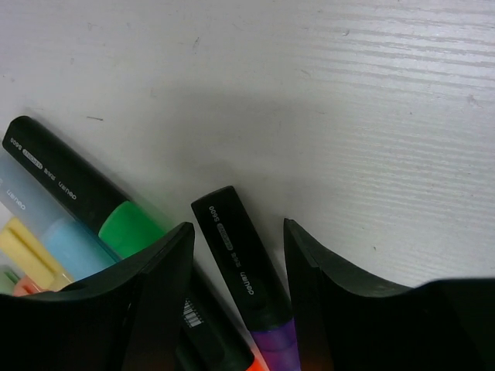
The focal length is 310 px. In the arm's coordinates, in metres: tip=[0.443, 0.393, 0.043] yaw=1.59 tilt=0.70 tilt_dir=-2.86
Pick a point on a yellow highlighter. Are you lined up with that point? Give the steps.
Yellow highlighter: at (19, 245)
Where the gripper would land, going straight down: (238, 227)
Error right in the image ≈ -0.126 m
Error up in the image ≈ -0.016 m
Image right, in the arm's axes = (cos(yaw), sin(yaw)) = (cos(1.59), sin(1.59)) = (-0.019, 1.000)
Image up, in the arm's axes = (-sin(yaw), cos(yaw)) = (-1.000, -0.019)
Move = error right × image right + error up × image up = -0.126 × (-0.019, 1.000) + (-0.016) × (-1.000, -0.019) = (0.018, -0.126) m
New position = tip + move = (0.443, 0.393) + (0.018, -0.126) = (0.461, 0.267) m
Distance to move = √(0.018² + (-0.126)²) = 0.127 m
Lined up (within 0.02 m)? 0.127 ≥ 0.02, so no
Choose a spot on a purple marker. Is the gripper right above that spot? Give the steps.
Purple marker: at (251, 278)
Where the gripper would land, going straight down: (238, 227)
Error right in the image ≈ 0.007 m
Error up in the image ≈ -0.024 m
Image right, in the arm's axes = (cos(yaw), sin(yaw)) = (cos(1.59), sin(1.59)) = (-0.019, 1.000)
Image up, in the arm's axes = (-sin(yaw), cos(yaw)) = (-1.000, -0.019)
Move = error right × image right + error up × image up = 0.007 × (-0.019, 1.000) + (-0.024) × (-1.000, -0.019) = (0.024, 0.007) m
New position = tip + move = (0.443, 0.393) + (0.024, 0.007) = (0.467, 0.400) m
Distance to move = √(0.024² + 0.007²) = 0.025 m
Lined up (within 0.02 m)? 0.025 ≥ 0.02, so no
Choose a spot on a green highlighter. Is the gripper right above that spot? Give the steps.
Green highlighter: at (95, 201)
Where the gripper would land, going straight down: (238, 227)
Error right in the image ≈ -0.072 m
Error up in the image ≈ 0.012 m
Image right, in the arm's axes = (cos(yaw), sin(yaw)) = (cos(1.59), sin(1.59)) = (-0.019, 1.000)
Image up, in the arm's axes = (-sin(yaw), cos(yaw)) = (-1.000, -0.019)
Move = error right × image right + error up × image up = -0.072 × (-0.019, 1.000) + 0.012 × (-1.000, -0.019) = (-0.011, -0.072) m
New position = tip + move = (0.443, 0.393) + (-0.011, -0.072) = (0.432, 0.321) m
Distance to move = √((-0.011)² + (-0.072)²) = 0.073 m
Lined up (within 0.02 m)? 0.073 ≥ 0.02, so no
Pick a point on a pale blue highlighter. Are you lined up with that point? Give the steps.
Pale blue highlighter: at (80, 251)
Where the gripper would land, going straight down: (238, 227)
Error right in the image ≈ -0.087 m
Error up in the image ≈ -0.016 m
Image right, in the arm's axes = (cos(yaw), sin(yaw)) = (cos(1.59), sin(1.59)) = (-0.019, 1.000)
Image up, in the arm's axes = (-sin(yaw), cos(yaw)) = (-1.000, -0.019)
Move = error right × image right + error up × image up = -0.087 × (-0.019, 1.000) + (-0.016) × (-1.000, -0.019) = (0.018, -0.087) m
New position = tip + move = (0.443, 0.393) + (0.018, -0.087) = (0.461, 0.306) m
Distance to move = √(0.018² + (-0.087)²) = 0.089 m
Lined up (within 0.02 m)? 0.089 ≥ 0.02, so no
